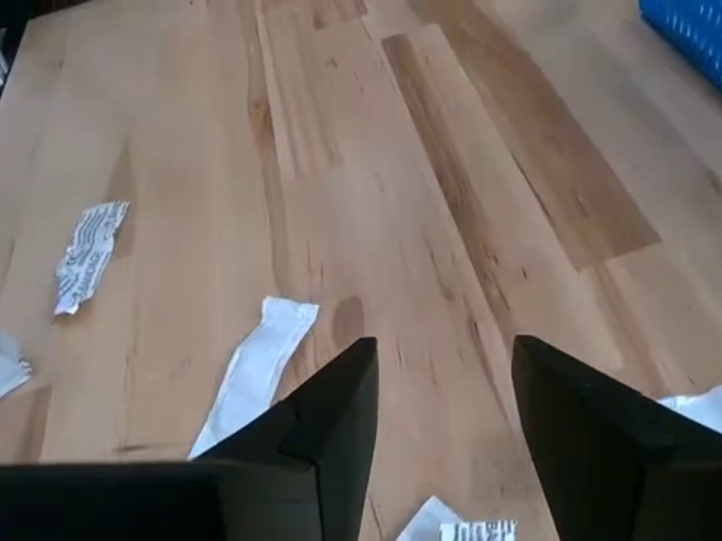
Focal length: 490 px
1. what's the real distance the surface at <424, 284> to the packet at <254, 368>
approximately 9.0 centimeters
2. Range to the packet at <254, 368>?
approximately 23.5 centimeters
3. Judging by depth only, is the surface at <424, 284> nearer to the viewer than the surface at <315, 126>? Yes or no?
yes
